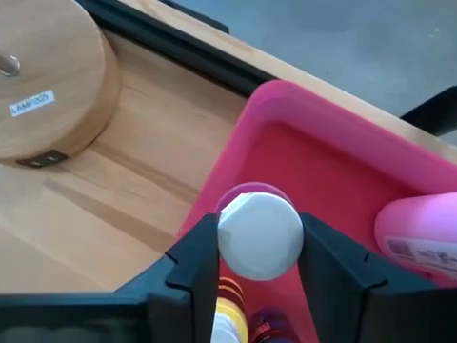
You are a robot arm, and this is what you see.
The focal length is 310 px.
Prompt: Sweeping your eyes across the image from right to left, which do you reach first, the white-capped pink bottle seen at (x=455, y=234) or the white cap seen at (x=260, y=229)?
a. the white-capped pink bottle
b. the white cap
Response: a.

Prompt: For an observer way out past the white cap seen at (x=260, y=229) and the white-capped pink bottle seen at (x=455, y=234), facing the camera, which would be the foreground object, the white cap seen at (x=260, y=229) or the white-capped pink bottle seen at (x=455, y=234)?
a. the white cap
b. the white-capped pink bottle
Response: b.

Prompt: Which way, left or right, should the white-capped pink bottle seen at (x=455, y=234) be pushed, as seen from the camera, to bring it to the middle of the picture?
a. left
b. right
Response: a.

